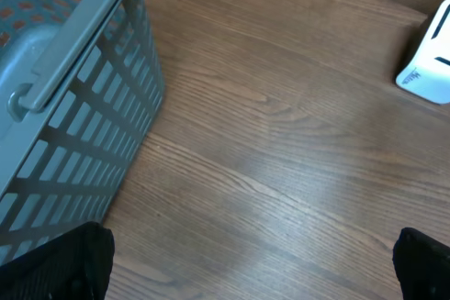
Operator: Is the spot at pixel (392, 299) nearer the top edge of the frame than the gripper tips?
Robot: no
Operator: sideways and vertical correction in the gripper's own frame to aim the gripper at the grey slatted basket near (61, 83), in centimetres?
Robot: 10.3 left, 2.7 up
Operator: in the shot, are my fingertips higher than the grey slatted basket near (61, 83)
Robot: no
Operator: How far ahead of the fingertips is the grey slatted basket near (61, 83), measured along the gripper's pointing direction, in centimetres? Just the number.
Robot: 8.7
